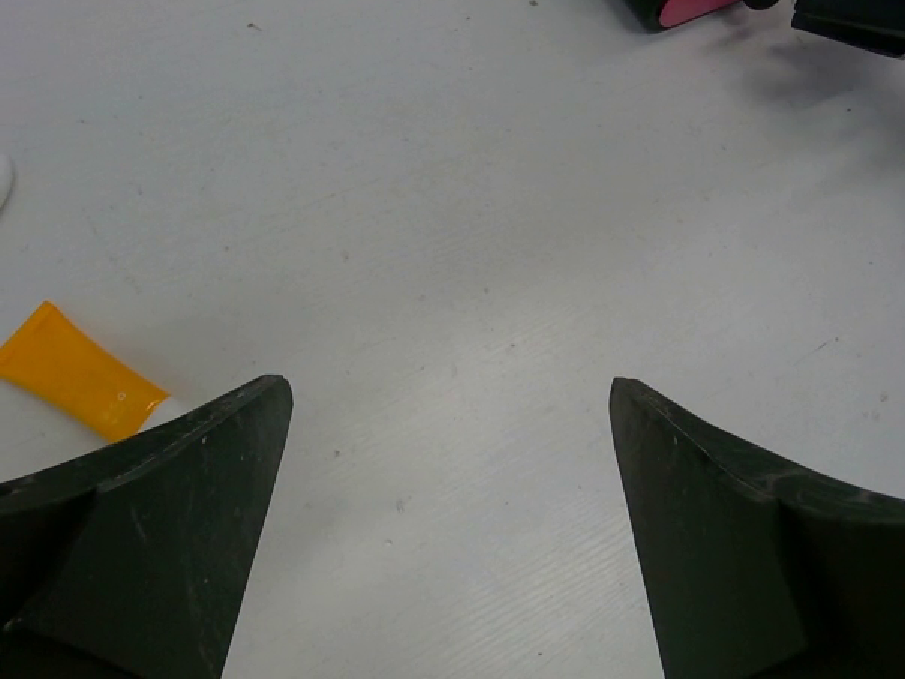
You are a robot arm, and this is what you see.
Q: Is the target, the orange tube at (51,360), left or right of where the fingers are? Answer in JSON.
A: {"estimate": "left"}
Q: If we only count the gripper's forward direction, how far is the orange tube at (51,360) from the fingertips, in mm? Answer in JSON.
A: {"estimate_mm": 95}
